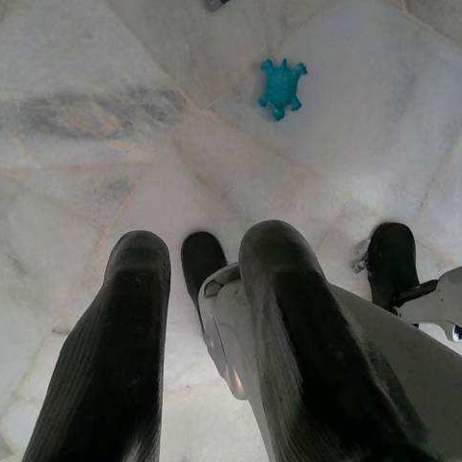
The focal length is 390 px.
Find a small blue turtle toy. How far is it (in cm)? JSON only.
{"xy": [281, 86], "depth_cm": 58.4}
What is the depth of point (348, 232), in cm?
61.8
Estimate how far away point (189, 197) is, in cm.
61.5
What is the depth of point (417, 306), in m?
0.524
